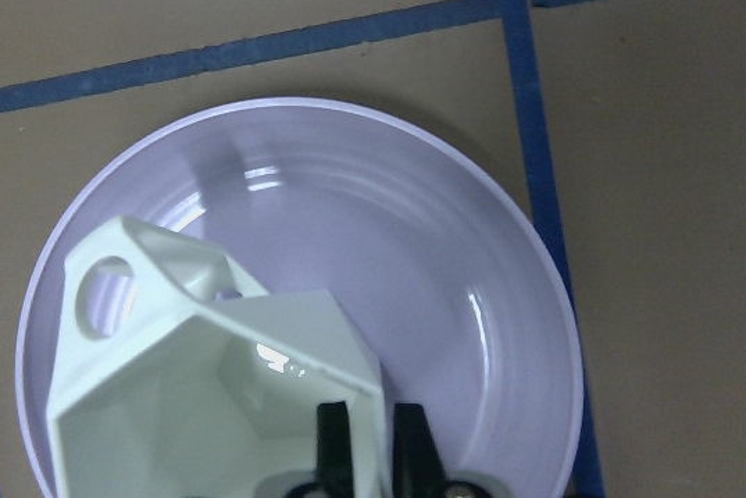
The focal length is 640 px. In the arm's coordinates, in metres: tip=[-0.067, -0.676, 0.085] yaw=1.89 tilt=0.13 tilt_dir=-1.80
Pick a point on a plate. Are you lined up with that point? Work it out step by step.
Plate: at (339, 198)
Going straight down, the gripper lands at: (375, 435)
Gap right in the image ≈ -0.015 m
Gap up in the image ≈ 0.057 m
Image right, in the arm's axes = (cos(yaw), sin(yaw)) = (cos(1.89), sin(1.89)) = (-0.314, 0.949)
Image up, in the arm's axes = (-sin(yaw), cos(yaw)) = (-0.949, -0.314)
Move = gap right × image right + gap up × image up = -0.015 × (-0.314, 0.949) + 0.057 × (-0.949, -0.314) = (-0.049, -0.032) m
New position = tip + move = (-0.067, -0.676) + (-0.049, -0.032) = (-0.116, -0.708) m
Length of the move = √((-0.049)² + (-0.032)²) = 0.059 m
Lined up (within 0.02 m)? 0.059 ≥ 0.02, so no
